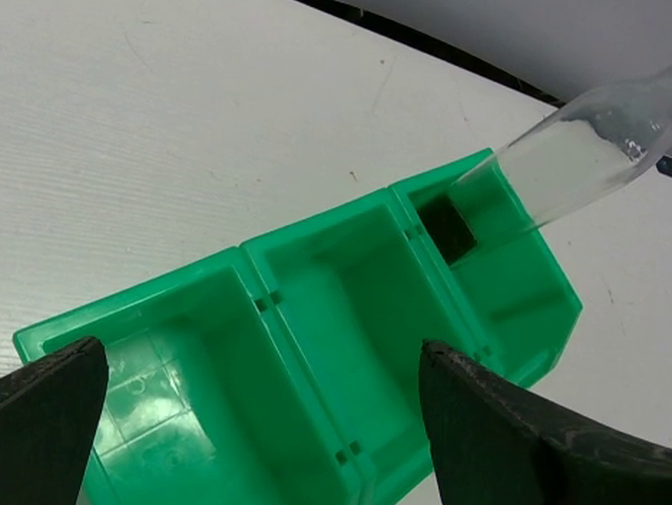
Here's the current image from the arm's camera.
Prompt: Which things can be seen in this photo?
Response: Green plastic compartments, a clear see-through object, a small dark square item, a pale surface and two dark gripper fingers are in view.

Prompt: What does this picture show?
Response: A gripper's dark fingers reach over joined green plastic compartments on a pale surface, with a clear object and a small dark square item at the compartment on the right.

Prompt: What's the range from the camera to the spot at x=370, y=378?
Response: About 40.3 cm

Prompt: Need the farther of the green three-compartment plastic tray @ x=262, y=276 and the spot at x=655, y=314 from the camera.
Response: The spot at x=655, y=314

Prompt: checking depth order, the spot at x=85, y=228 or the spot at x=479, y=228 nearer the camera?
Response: The spot at x=85, y=228

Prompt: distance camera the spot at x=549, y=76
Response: About 70.2 cm

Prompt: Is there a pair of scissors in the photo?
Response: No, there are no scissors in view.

